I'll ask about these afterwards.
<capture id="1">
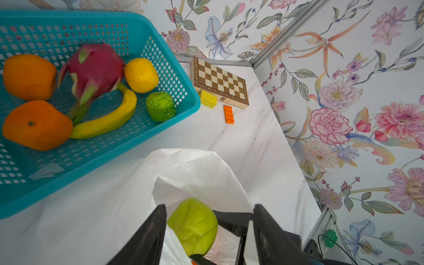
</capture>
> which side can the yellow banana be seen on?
Left
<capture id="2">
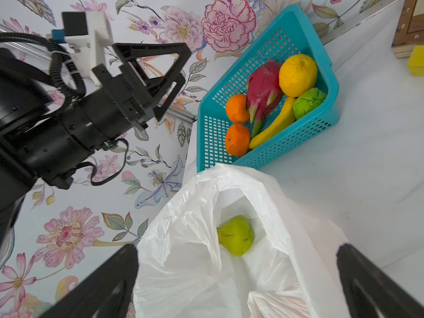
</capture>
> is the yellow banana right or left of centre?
Right
